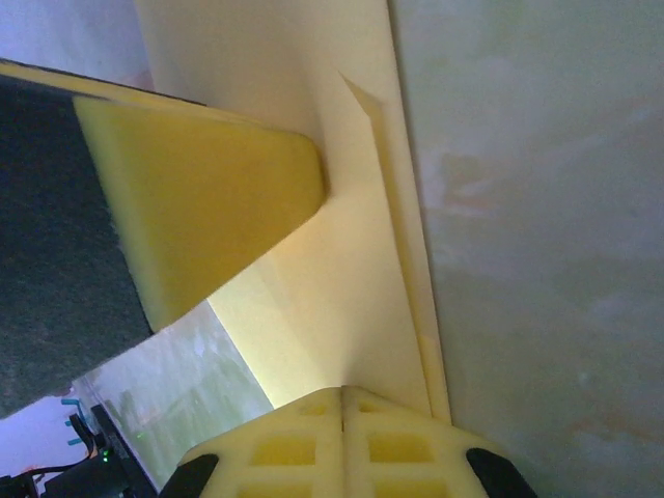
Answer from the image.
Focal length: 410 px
Prompt: How far to go forward till I'm level with the paper at (332, 281), in cm? Digits only.
Response: 0.8

Prompt: Please give the horizontal and the vertical move that line up the jaws with the paper at (332, 281). Answer in cm. Digits only. Positive means right and up.
Response: (-0.2, 2.9)

